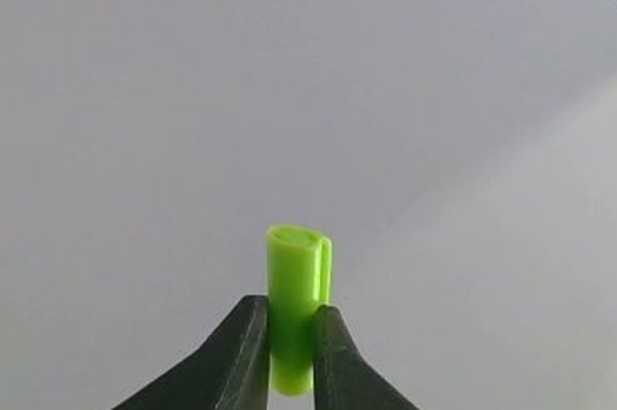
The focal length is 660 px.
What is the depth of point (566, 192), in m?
0.82
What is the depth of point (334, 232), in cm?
77.7
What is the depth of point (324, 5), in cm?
81.0
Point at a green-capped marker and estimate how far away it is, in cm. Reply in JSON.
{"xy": [297, 252], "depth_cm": 13.4}
